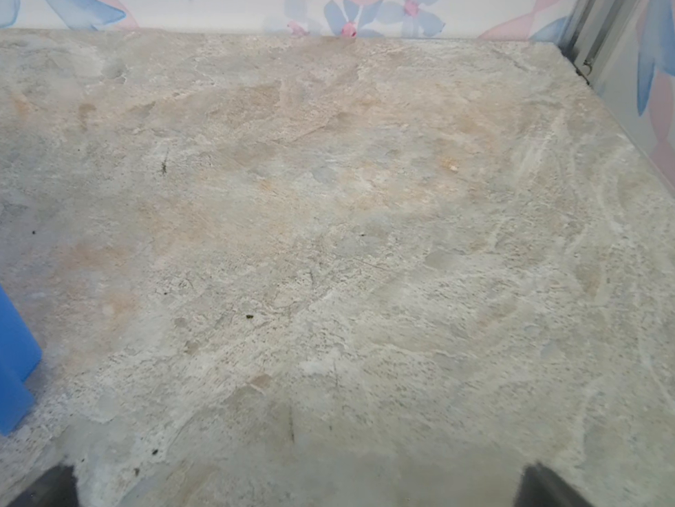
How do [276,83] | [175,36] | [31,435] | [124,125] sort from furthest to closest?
[175,36], [276,83], [124,125], [31,435]

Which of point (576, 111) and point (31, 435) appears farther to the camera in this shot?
point (576, 111)

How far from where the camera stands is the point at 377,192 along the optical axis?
0.899 ft

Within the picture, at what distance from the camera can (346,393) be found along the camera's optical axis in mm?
199

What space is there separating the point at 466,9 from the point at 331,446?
1.266ft

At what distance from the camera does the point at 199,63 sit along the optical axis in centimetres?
33.8

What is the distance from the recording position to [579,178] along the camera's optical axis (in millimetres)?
301

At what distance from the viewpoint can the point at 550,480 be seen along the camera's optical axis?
91 millimetres

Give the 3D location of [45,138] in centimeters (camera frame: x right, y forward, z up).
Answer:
(-18.3, 27.1, 6.7)

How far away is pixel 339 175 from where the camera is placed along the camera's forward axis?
28.0cm

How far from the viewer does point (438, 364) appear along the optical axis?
21.2cm

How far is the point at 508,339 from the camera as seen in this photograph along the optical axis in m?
0.224

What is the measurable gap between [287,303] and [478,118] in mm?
197

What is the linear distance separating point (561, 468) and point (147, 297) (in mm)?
187

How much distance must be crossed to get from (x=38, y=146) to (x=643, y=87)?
46.5cm

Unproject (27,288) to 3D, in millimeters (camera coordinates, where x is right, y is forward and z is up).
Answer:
(-147, 209, -16)

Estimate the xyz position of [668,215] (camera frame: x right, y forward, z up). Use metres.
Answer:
(0.192, 0.287, 0.022)

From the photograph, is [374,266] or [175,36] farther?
[175,36]

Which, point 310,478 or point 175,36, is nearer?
point 310,478

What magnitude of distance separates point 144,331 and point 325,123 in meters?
0.174

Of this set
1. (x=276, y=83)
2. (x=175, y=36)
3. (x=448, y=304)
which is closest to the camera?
(x=448, y=304)

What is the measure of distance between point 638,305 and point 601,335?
3.0 centimetres

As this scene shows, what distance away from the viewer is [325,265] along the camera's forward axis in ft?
0.779
